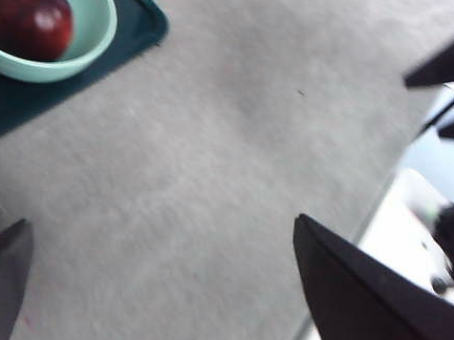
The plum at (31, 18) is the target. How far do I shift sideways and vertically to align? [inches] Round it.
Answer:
left by 4 and up by 1
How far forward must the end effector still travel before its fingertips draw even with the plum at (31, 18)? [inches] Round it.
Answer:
9
